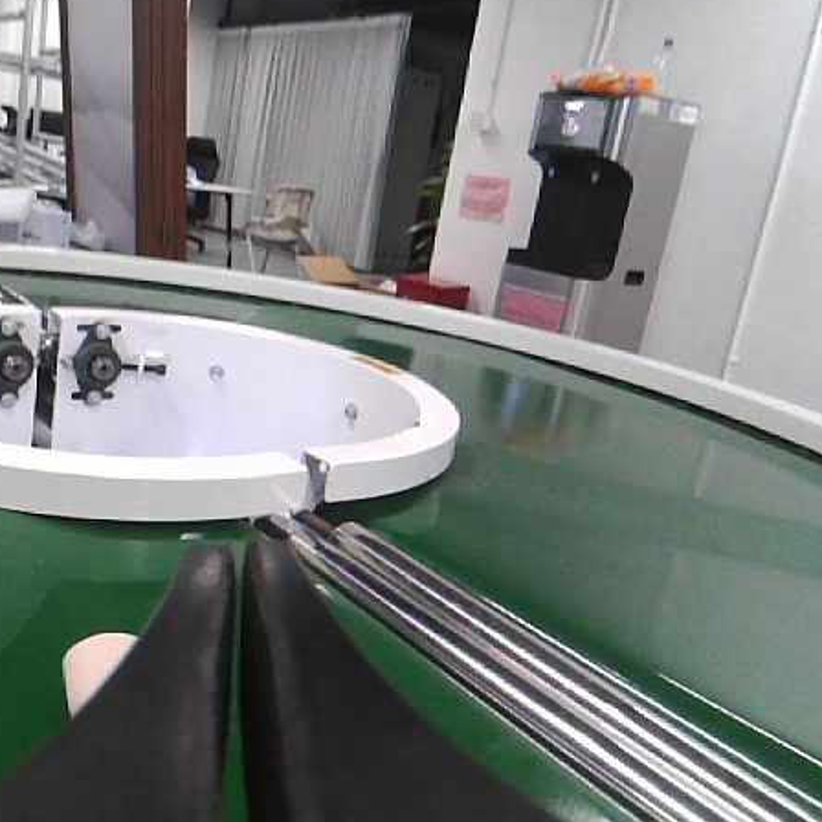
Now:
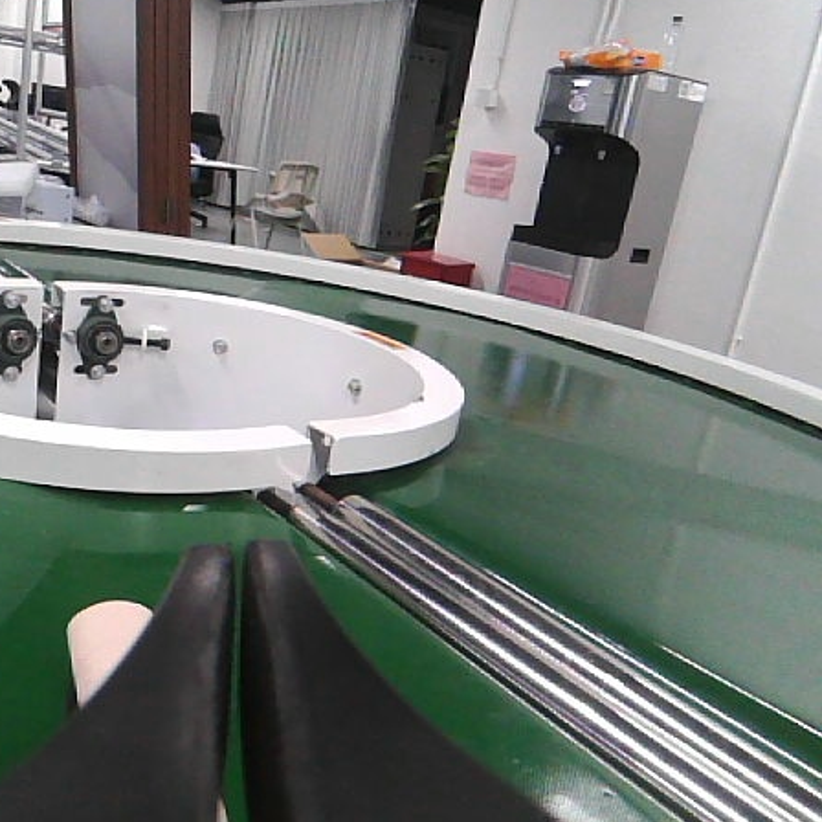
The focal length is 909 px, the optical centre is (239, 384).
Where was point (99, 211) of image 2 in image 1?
[96, 236]
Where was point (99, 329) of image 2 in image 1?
[96, 355]
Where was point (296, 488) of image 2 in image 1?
[293, 516]
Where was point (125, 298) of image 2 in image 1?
[122, 324]
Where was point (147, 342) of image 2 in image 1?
[144, 368]
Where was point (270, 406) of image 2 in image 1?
[267, 431]
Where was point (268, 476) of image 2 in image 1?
[265, 503]
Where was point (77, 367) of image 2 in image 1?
[74, 394]
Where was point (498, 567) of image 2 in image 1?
[495, 595]
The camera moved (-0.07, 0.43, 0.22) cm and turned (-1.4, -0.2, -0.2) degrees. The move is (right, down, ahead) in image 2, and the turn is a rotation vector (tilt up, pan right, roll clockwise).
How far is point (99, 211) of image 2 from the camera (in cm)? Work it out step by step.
Same point in image 1: (96, 236)
Lens distortion: small
Corrected for the turn = (96, 236) rotated by (1.4, 0.2, 0.2) degrees = (99, 213)
Parallax in y = 213 - 211 = 2 px, too small to triangulate
Estimated depth: about 221.3 cm
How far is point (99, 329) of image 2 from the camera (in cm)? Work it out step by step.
Same point in image 1: (96, 355)
Lens distortion: small
Corrected for the turn = (96, 355) rotated by (1.4, 0.2, 0.2) degrees = (99, 332)
Parallax in y = 332 - 329 = 3 px, too small to triangulate
Estimated depth: about 111.8 cm
